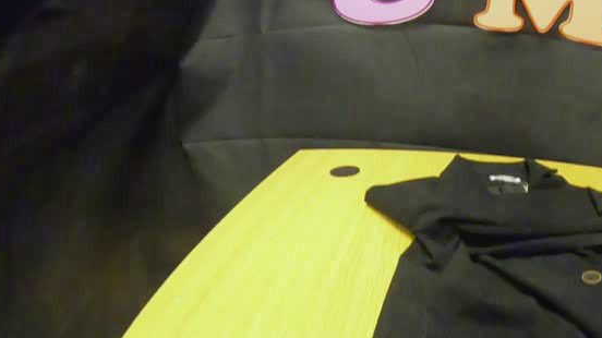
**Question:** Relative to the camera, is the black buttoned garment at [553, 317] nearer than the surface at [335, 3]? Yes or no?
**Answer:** yes

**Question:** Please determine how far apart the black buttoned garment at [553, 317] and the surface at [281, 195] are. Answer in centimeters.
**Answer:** 39.5 cm

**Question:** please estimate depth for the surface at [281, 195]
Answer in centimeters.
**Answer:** 50.6 cm

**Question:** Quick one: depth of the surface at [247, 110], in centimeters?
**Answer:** 92.7 cm

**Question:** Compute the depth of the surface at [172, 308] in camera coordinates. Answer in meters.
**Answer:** 0.294 m

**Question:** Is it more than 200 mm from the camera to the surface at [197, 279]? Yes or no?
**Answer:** yes

